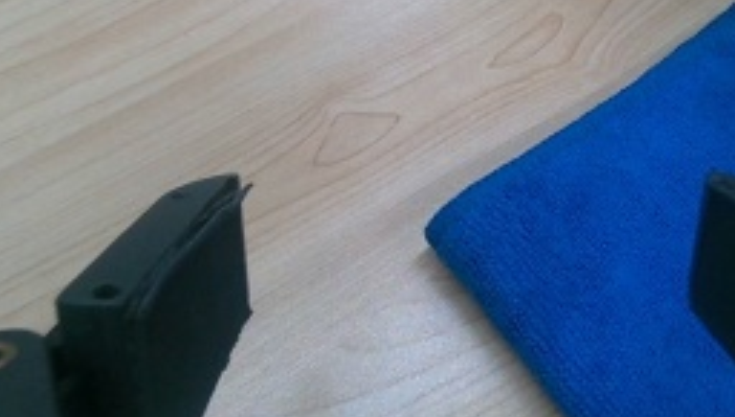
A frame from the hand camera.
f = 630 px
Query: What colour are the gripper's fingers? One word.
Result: Black
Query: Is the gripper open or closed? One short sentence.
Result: The gripper is open.
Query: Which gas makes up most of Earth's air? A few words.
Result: Nitrogen, about 78 percent
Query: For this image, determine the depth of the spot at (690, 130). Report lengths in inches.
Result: 7
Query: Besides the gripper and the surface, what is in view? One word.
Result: Cloth
